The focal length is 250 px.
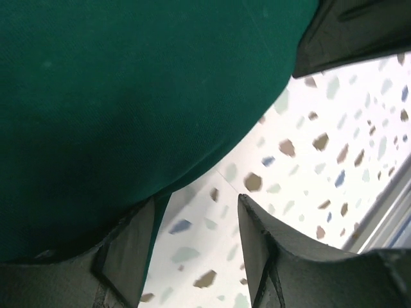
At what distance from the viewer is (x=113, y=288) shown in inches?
3.25

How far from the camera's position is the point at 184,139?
0.399 feet

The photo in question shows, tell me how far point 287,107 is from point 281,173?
54mm

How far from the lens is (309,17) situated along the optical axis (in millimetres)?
126

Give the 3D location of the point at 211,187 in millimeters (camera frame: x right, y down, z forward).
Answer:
(1, 22, 176)

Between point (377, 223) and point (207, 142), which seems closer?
point (207, 142)

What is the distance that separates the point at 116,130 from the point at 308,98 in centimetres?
15.4

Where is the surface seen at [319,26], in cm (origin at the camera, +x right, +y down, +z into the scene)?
(5.6, -6.5, 12.5)

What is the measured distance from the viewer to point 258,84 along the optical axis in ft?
0.436

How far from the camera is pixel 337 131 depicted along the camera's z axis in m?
0.229

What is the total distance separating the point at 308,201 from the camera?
23.5cm

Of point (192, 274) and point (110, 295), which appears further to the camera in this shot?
point (192, 274)

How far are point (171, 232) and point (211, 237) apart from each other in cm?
3.5

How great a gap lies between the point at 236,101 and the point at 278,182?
0.338ft

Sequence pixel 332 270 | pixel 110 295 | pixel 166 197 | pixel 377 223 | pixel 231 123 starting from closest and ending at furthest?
pixel 332 270, pixel 110 295, pixel 231 123, pixel 166 197, pixel 377 223

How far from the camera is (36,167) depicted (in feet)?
0.323

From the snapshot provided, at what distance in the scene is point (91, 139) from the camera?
0.103m

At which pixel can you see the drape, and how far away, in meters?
(129, 96), 0.106 meters
